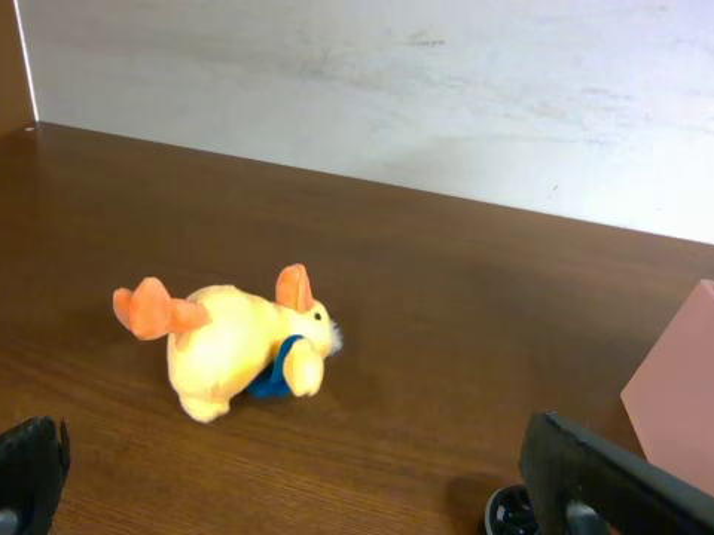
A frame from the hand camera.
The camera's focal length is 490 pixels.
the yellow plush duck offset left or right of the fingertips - 0.027 meters left
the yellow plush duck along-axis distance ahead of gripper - 0.161 meters
